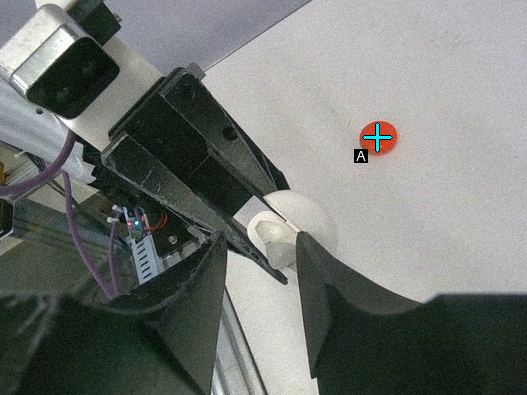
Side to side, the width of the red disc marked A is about 0.049m.
